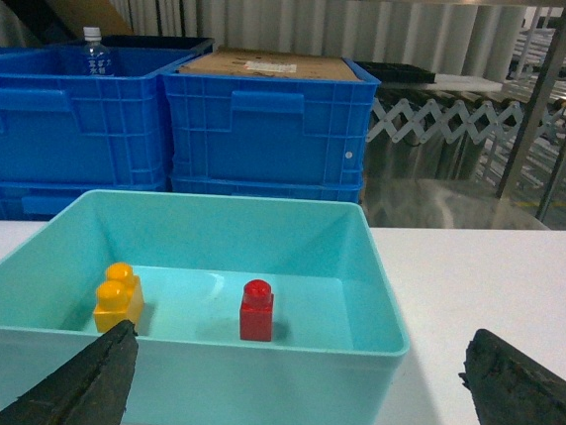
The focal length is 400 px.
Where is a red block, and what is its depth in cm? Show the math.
Pixel: (255, 309)
Edges: (239, 310), (272, 310)
Size in pixels = 272 - 239 = 33 px
True size ≈ 3.0 cm
Distance from the camera = focal length × true size / size in pixels = 400 × 3.0 / 33 = 36.4 cm
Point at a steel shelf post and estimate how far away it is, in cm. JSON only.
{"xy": [533, 108], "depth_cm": 98.2}
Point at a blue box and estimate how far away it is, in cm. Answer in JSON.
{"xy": [239, 380], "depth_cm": 26.0}
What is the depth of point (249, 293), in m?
0.363
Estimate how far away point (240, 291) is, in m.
0.450
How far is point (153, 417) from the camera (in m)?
0.293
